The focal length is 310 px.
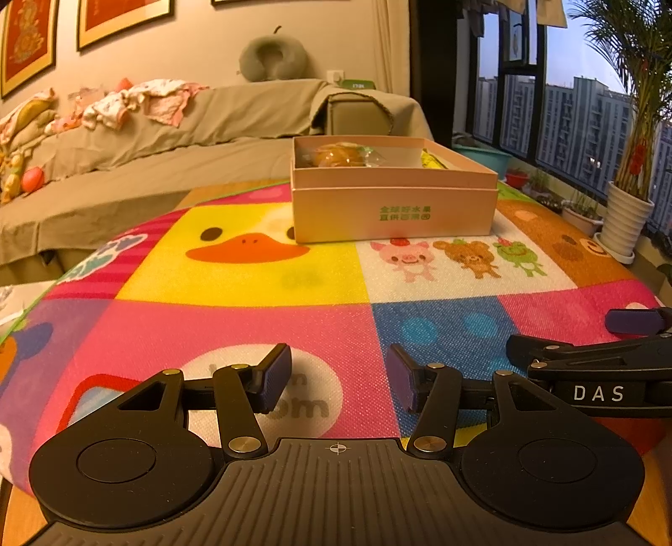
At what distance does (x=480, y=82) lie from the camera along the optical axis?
2.921 meters

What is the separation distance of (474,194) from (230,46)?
155.4cm

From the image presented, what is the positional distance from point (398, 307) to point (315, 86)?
1.315 m

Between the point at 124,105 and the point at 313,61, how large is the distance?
944mm

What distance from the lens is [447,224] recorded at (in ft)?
0.917

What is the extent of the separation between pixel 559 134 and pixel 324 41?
2.048m

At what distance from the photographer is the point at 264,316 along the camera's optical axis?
0.192 metres

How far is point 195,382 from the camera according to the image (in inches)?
3.61

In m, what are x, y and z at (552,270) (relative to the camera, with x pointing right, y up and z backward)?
(0.196, 0.006, -0.236)

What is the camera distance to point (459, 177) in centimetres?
25.7

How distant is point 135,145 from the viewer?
1.183m

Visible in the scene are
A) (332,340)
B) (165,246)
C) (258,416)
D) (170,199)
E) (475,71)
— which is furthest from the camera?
(475,71)

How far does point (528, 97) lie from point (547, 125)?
41.7 centimetres

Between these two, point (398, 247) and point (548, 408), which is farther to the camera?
point (398, 247)

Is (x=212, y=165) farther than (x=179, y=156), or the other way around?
(x=179, y=156)

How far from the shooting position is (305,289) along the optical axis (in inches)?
8.58

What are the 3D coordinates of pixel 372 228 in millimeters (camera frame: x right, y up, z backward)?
(32, 43, -274)

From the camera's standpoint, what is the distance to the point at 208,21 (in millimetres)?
1090

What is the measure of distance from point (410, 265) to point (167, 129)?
142.0 centimetres

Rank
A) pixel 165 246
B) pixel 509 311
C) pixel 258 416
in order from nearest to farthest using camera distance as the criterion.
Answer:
1. pixel 258 416
2. pixel 509 311
3. pixel 165 246

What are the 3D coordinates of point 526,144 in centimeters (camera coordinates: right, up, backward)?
(182.5, 127.0, -241.6)

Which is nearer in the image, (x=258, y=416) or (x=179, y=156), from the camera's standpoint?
(x=258, y=416)

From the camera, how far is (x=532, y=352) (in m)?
0.136
